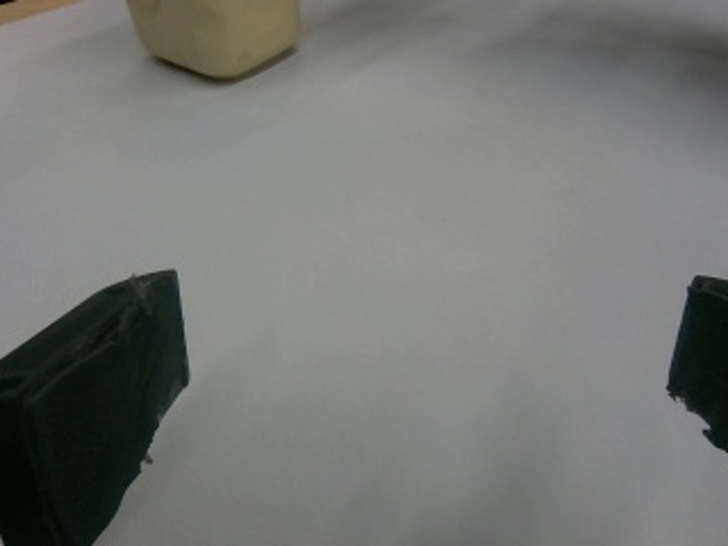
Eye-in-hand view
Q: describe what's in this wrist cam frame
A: A blurry close view of a pale, smooth surface with two dark, worn gripper fingers at the sides and the lower part of a rounded object at the top left.
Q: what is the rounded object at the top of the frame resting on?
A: It's resting on the pale, smooth surface.
Q: I need the depth offset of pixel (531, 146) relative to pixel (312, 412), please.
A: Roughly 10.6 cm.
Q: What's the distance to the point at pixel (217, 35) from the camera position?
A: Roughly 27.8 cm.
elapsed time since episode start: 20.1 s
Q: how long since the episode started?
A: 20.1 s
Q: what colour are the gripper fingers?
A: They're a very dark green, close to black.
